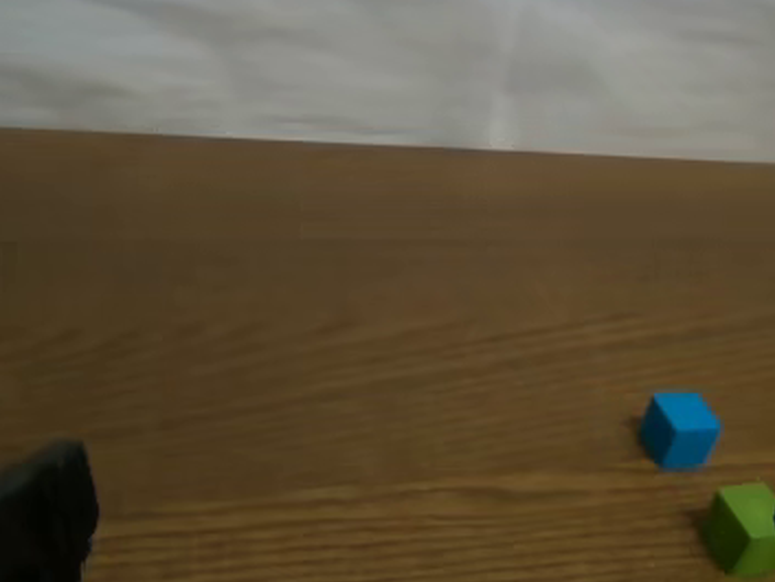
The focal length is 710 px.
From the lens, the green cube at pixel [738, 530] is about 303 millimeters away.
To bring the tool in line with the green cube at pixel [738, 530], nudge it right.
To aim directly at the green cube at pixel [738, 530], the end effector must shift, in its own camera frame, down.
